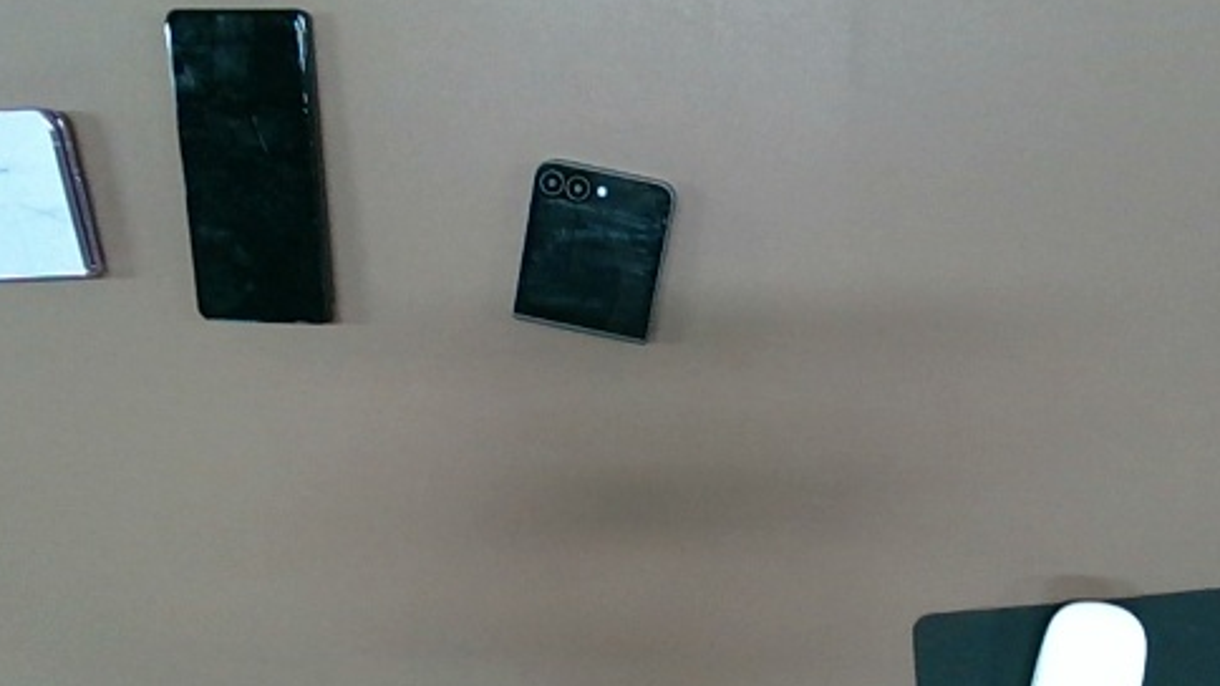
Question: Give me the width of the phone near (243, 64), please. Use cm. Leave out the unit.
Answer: 7.4

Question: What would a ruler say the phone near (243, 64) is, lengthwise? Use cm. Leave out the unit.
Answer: 15.7

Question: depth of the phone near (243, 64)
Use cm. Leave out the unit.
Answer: 48.9

